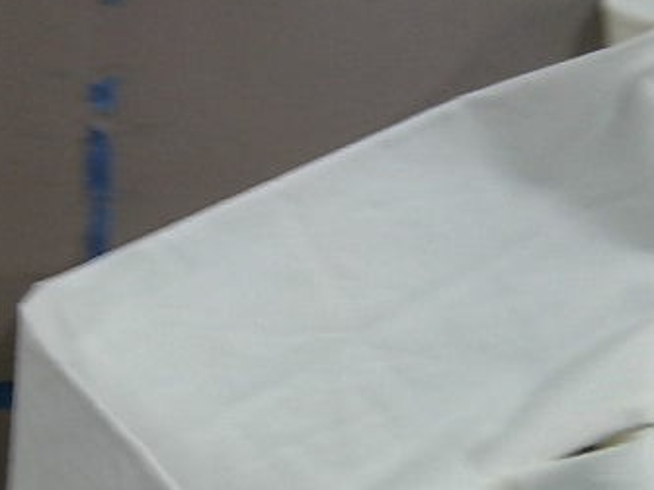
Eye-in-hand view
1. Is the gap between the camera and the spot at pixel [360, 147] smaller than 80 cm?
yes
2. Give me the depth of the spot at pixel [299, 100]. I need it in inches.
13.8 in
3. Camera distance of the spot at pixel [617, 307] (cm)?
36.8 cm
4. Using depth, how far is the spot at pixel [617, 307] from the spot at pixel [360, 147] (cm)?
11.9 cm
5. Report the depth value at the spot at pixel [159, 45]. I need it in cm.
33.9 cm
